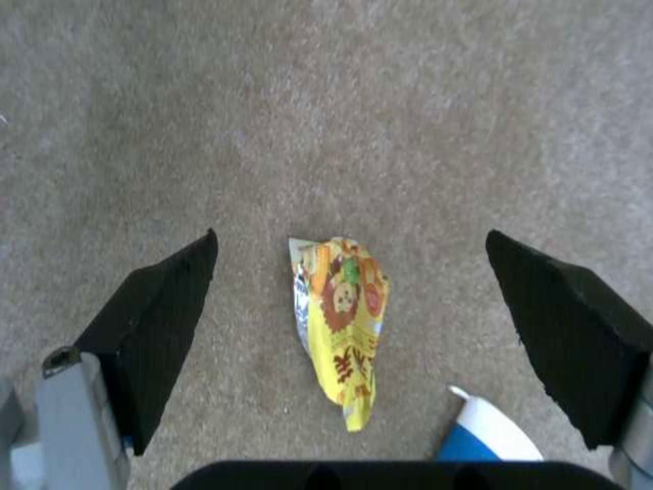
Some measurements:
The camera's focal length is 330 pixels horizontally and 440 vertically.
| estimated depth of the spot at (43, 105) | 201 mm |
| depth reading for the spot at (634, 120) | 313 mm |
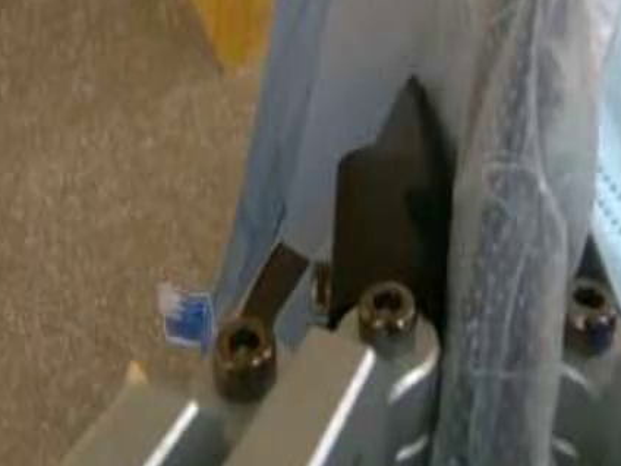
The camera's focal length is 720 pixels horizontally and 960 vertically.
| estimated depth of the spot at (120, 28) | 505 mm |
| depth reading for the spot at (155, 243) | 463 mm |
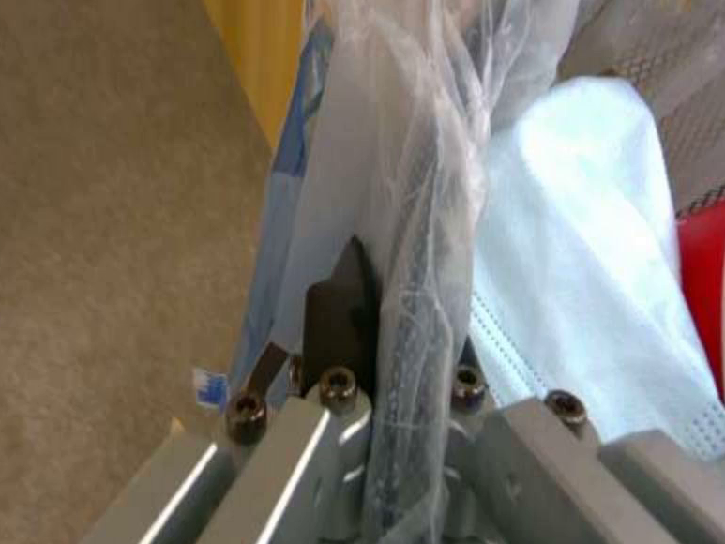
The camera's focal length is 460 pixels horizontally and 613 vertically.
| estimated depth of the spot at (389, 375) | 100 mm |
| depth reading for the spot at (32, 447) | 369 mm |
